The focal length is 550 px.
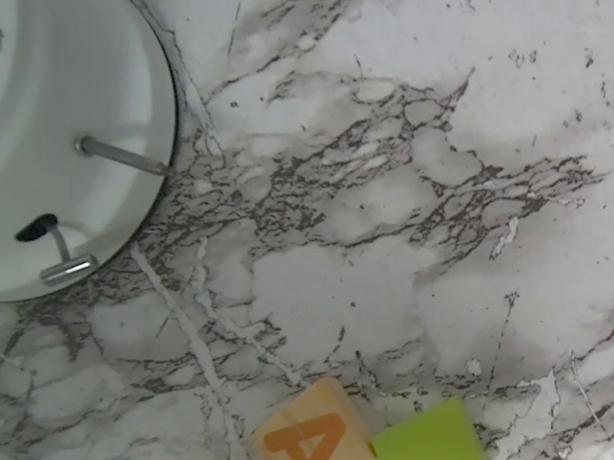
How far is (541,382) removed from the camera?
167mm

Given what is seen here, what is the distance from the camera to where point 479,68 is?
0.199m

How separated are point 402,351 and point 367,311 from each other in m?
0.018

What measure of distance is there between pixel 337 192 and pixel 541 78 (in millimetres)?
81

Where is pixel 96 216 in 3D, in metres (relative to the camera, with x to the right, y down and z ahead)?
(-0.061, -0.001, 0.215)

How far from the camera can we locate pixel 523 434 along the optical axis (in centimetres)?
16.6

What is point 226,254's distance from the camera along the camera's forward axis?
218 millimetres

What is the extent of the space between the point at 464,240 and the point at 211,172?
0.093 m

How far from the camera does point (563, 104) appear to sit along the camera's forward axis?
7.30 inches

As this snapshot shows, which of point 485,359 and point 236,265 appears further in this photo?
point 236,265

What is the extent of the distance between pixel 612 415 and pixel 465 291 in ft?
0.209

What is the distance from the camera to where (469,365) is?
178 millimetres

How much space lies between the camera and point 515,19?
0.199m

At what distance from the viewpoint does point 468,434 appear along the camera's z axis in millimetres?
159

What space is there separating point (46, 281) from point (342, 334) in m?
0.086

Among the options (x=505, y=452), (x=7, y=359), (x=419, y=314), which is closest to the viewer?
(x=505, y=452)

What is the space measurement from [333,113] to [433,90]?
0.119 feet

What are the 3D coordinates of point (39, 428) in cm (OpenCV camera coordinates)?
(-8.7, 6.7, 22.9)

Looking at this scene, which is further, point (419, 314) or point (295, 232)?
point (295, 232)

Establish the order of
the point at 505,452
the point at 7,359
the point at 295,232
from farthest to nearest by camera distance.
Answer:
1. the point at 7,359
2. the point at 295,232
3. the point at 505,452

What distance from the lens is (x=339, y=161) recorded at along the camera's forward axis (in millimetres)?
211

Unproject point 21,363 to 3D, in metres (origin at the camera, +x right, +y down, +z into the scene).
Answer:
(-0.093, 0.047, 0.237)

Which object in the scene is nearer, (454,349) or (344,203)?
(454,349)
